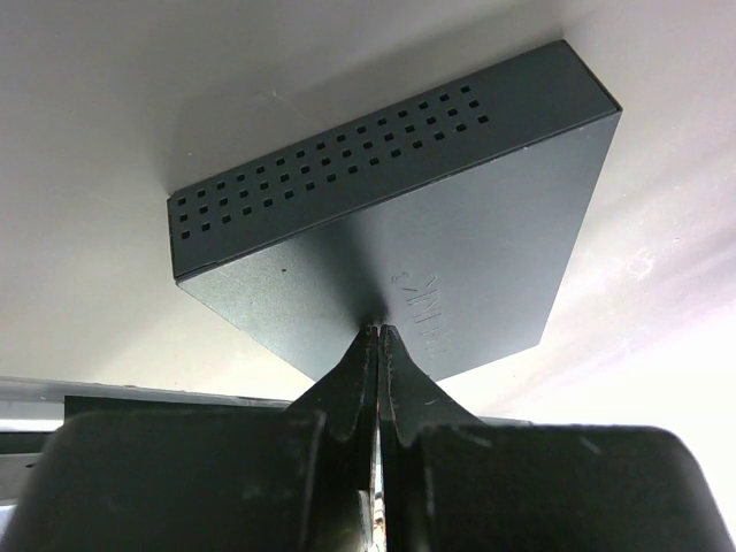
Please tell me the depth of the spot at pixel (614, 253) as seen from the camera.
It's 21.4 centimetres away.

What's the straight distance from the spot at pixel (714, 253) over to the spot at pixel (614, 253)?
Somewhere around 9.7 centimetres.

Looking at this photo, what's the depth of the spot at pixel (600, 148)?
Close to 9.7 centimetres.

Tell me the distance between the camera and the spot at pixel (342, 390).
I'd say 9.1 centimetres.

How far apart, point to point, are the spot at pixel (590, 235) and the spot at pixel (600, 148)?
The distance is about 10.0 centimetres.

